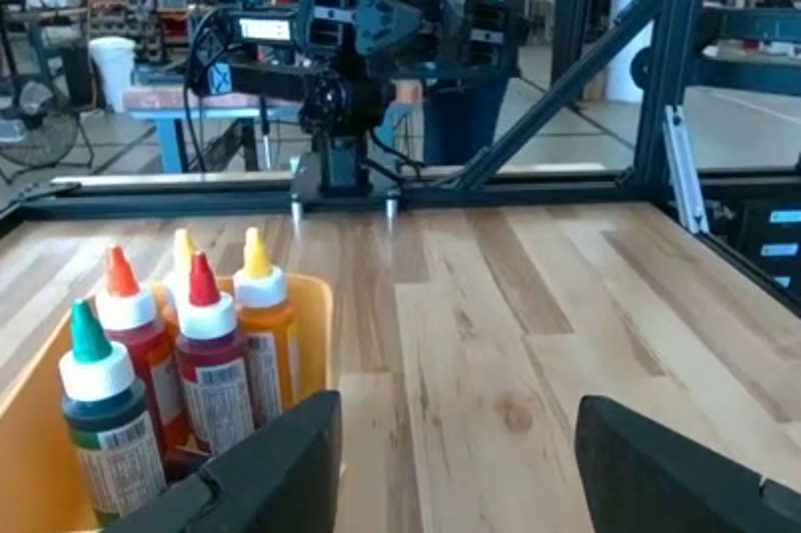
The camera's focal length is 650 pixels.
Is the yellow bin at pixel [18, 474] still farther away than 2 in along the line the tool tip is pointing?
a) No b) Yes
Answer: b
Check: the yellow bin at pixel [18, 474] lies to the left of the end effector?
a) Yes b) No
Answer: a
